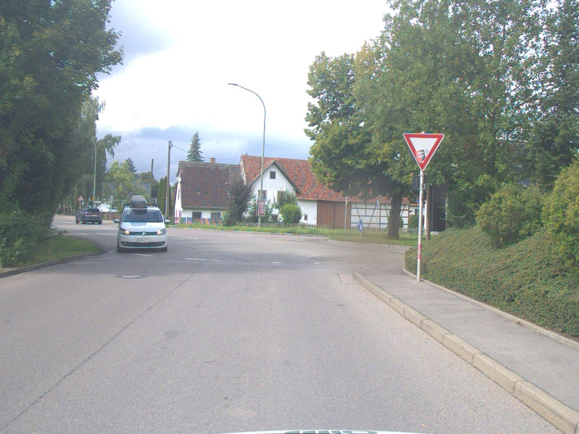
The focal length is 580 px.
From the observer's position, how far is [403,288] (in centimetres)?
1166

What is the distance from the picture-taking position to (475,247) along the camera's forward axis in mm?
10865

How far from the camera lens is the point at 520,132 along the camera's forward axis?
13595mm

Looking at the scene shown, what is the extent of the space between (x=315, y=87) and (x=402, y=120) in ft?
53.4

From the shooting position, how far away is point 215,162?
70.3m

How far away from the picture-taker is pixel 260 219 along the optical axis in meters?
44.4

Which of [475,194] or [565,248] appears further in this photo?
[475,194]

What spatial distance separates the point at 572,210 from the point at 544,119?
6.82m

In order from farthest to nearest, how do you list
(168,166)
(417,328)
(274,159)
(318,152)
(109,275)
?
(274,159), (168,166), (318,152), (109,275), (417,328)

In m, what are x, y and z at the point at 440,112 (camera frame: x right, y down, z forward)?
(3.26, -2.15, 12.52)

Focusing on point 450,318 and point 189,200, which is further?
point 189,200

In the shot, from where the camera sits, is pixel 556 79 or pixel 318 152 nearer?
pixel 556 79

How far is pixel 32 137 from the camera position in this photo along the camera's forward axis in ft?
56.4

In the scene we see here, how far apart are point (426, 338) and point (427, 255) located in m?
5.52

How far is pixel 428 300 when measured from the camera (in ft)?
31.0

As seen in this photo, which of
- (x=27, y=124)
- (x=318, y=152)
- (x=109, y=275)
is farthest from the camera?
(x=318, y=152)

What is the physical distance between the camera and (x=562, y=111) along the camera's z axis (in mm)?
11553

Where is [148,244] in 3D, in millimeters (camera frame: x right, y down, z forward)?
(-5178, 967, 21577)

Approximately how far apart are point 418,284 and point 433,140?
2.87m

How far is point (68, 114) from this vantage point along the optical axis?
16.6m

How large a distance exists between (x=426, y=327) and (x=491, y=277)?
160 cm

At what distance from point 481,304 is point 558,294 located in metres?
2.24

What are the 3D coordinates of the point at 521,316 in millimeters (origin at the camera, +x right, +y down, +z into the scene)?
(3078, 1252, 7694)
